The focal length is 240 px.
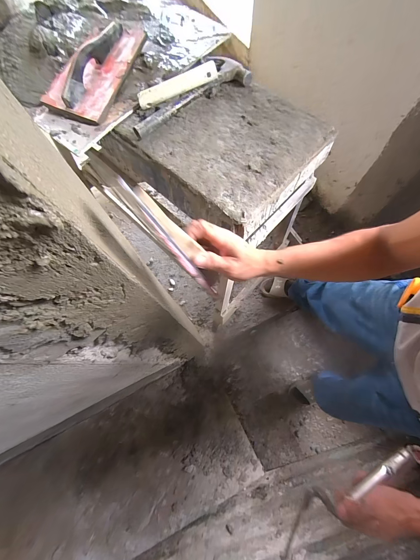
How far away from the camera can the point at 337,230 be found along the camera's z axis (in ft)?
4.42

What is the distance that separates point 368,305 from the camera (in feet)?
2.14

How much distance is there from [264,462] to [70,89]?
143.2 cm

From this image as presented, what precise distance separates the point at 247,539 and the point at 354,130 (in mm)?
1814

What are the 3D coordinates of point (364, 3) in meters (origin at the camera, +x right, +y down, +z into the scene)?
(0.460, -0.816, 0.736)

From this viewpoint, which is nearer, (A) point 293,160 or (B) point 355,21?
(A) point 293,160

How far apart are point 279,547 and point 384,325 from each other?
102.3cm

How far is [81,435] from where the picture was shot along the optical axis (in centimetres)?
111.8

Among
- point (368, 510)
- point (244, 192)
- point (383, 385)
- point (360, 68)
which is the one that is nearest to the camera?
point (368, 510)

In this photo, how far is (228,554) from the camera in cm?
94.3

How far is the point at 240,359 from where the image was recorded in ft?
3.90

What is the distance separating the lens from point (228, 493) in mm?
982

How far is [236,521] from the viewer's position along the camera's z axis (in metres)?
0.96

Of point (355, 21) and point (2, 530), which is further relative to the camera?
point (2, 530)

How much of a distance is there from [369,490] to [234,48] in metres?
1.96

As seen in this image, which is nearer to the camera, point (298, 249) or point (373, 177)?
point (298, 249)

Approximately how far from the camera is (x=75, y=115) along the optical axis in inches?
23.69

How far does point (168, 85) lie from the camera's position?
58.4 centimetres

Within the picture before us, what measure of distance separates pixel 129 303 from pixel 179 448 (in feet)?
3.48

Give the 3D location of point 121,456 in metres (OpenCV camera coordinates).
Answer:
(-0.396, 0.802, 1.077)

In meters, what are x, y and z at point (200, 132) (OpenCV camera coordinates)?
(-0.020, -0.346, 0.588)

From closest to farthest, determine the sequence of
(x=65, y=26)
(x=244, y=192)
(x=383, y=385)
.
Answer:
(x=244, y=192), (x=383, y=385), (x=65, y=26)

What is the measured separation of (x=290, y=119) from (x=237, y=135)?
13.0 centimetres
